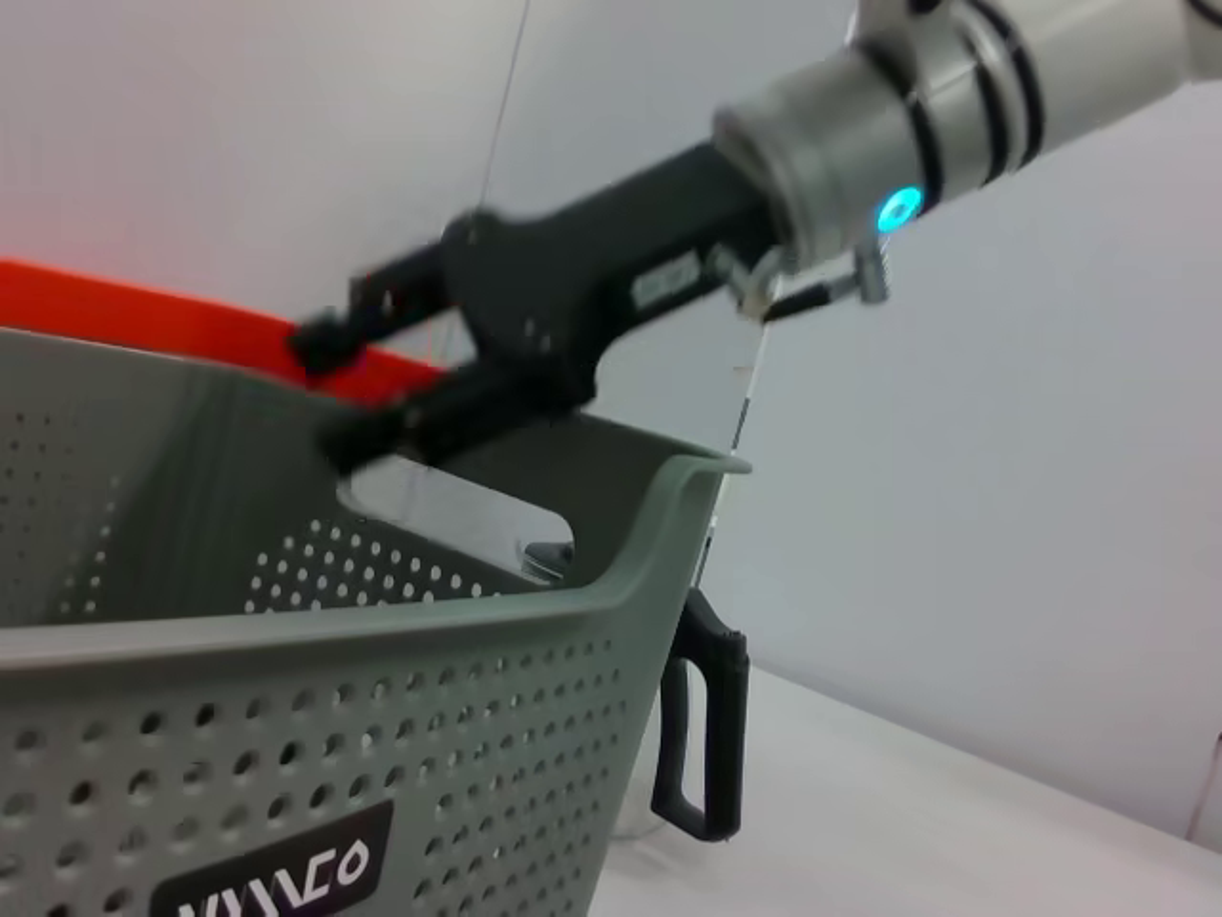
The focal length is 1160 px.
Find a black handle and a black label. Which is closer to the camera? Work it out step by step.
Black handle: at (707, 644), depth ≈ 50.8 cm
Black label: at (325, 870), depth ≈ 23.1 cm
Depths: 23.1 < 50.8
Closer to the camera: black label
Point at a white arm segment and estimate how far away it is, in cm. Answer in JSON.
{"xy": [816, 144], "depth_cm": 35.2}
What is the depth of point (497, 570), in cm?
42.7
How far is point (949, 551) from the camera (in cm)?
86.6
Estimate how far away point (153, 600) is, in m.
0.469
